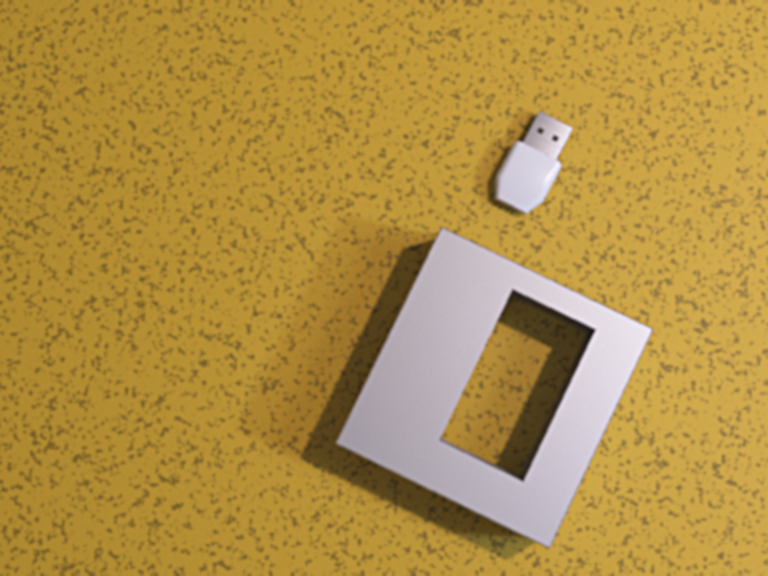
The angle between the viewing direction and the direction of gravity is 5°.
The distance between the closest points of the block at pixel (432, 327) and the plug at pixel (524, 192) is 1.8 cm.
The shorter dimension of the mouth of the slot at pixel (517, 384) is 2.8 cm.
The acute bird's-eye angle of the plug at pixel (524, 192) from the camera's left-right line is 62°.
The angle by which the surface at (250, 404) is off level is 0°.
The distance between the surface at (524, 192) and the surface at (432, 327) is 5.5 cm.
